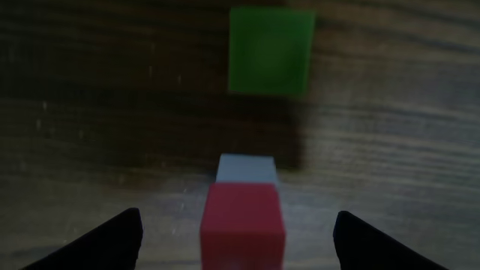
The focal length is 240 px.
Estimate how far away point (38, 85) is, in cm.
10.9
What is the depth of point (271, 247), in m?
0.071
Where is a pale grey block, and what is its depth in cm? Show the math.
Position in the image: (242, 168)
Edges: (218, 167), (275, 170)
Size in the image = √((275 - 218)² + (170 - 167)²) = 57 px
True size ≈ 2.6 cm
Depth = focal length × true size / size in the image = 240 × 2.6 / 57 = 10.9 cm
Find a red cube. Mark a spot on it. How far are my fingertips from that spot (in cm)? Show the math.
Where the fingertips would meet: pixel (235, 225), depth ≈ 9.6 cm
Red cube: pixel (242, 229), depth ≈ 7.1 cm
Ahead = object depth - fingertip depth = 7.1 - 9.6 = -2.5 cm
Right of the fingertips ≈ 0.2 cm
Down from the fingertips ≈ -0.8 cm
Distance = √(ahead² + right² + down²) = √((-2.5)² + 0.2² + (-0.8)²) = 2.6 cm
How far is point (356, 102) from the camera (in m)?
0.109
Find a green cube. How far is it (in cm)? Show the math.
Position in the image: (271, 30)
Edges: (230, 49), (310, 52)
Size in the image = √((310 - 230)² + (52 - 49)²) = 80 px
True size ≈ 2.6 cm
Depth = focal length × true size / size in the image = 240 × 2.6 / 80 = 7.8 cm
